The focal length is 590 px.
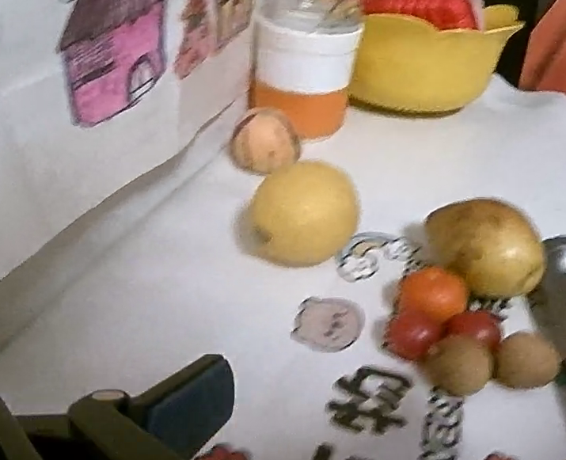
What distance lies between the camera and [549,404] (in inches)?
9.27

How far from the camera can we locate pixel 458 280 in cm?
28.0

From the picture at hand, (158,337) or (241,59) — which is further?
(241,59)

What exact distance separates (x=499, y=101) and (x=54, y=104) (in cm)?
48.1

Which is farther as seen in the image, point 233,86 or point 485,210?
point 233,86

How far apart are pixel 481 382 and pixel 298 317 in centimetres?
9.5

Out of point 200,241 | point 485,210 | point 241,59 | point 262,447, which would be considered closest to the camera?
point 262,447

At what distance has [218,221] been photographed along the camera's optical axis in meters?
0.356

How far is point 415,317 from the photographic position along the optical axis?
0.259m

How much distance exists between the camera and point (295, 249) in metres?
0.303

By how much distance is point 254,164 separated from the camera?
0.404 metres

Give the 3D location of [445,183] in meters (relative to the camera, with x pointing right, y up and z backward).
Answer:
(0.120, 0.035, -0.422)

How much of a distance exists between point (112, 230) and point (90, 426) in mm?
240

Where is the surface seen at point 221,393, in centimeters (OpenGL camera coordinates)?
(-1.6, -3.8, -13.5)

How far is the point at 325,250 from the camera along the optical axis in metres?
0.307

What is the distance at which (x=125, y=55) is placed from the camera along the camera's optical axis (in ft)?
0.936

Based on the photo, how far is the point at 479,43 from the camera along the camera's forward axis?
464 millimetres

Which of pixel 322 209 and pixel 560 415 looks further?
pixel 322 209

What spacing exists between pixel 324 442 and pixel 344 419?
0.63 inches

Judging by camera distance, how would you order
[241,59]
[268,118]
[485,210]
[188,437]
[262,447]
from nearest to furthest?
[188,437]
[262,447]
[485,210]
[268,118]
[241,59]

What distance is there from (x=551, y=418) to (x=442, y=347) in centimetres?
5.9

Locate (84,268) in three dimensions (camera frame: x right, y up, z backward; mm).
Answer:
(-107, -20, -302)

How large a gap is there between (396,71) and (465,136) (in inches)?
3.45
